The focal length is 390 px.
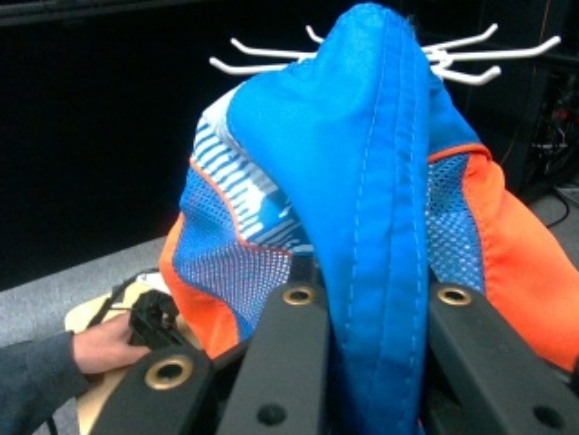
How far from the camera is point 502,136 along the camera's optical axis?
164.7 cm

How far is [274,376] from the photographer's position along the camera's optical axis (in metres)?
0.056

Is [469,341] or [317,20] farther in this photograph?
[317,20]

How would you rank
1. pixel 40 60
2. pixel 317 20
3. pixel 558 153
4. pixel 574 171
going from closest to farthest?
pixel 40 60 < pixel 317 20 < pixel 558 153 < pixel 574 171

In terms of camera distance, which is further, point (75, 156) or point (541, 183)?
point (541, 183)

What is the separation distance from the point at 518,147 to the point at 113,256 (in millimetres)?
1801

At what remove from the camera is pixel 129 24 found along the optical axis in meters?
1.274

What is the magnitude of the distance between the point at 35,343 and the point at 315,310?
21.31 inches

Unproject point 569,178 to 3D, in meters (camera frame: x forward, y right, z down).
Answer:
(1.990, 1.490, -0.208)

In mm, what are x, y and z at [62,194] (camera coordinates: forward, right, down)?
(1470, -817, -82)

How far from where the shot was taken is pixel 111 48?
4.225ft

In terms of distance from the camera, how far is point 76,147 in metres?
1.405

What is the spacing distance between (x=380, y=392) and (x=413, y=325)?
0.013 m

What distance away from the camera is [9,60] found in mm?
1183

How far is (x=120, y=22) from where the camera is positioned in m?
1.259

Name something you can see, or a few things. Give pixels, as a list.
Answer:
- cap (364,182)

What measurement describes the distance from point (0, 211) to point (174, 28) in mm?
861

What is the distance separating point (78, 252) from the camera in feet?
5.342
